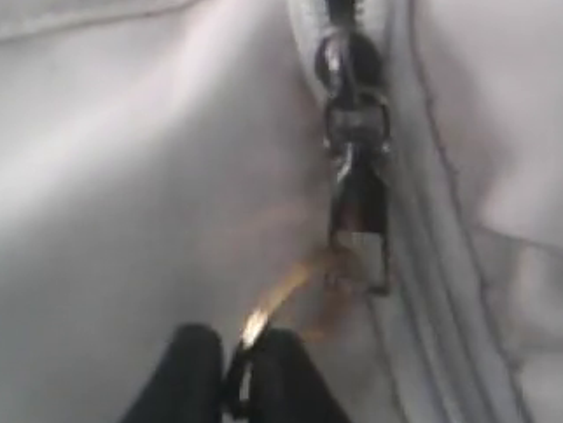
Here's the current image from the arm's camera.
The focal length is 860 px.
> From where this photo was taken, how far away is pixel 502,359? No need to be exact. Say it as you would aloud.
Thirteen centimetres.
> Pixel 46,224 is how far from the camera? No need to be exact. Say it as you would aloud.
Thirteen centimetres.
> distance camera pixel 212,278
No need to be exact. Say it as you would aloud.
Thirteen centimetres.
> depth of pixel 44,117
No need to be exact. Say it as you would aloud.
Thirteen centimetres.
> What's the length of the vector from pixel 389,416 to pixel 502,359? No need to be exact. Say it as you would aloud.
Two centimetres.
